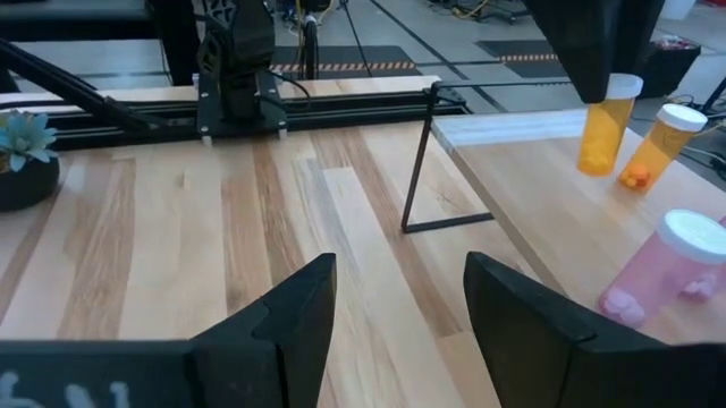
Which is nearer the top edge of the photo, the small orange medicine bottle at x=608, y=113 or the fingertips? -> The small orange medicine bottle at x=608, y=113
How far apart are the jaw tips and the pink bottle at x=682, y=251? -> Around 128 mm
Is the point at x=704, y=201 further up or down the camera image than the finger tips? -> Up
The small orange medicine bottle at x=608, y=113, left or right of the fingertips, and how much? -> 139 mm right
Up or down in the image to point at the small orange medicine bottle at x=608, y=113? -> Up
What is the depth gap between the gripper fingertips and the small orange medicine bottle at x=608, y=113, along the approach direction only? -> Around 138 mm
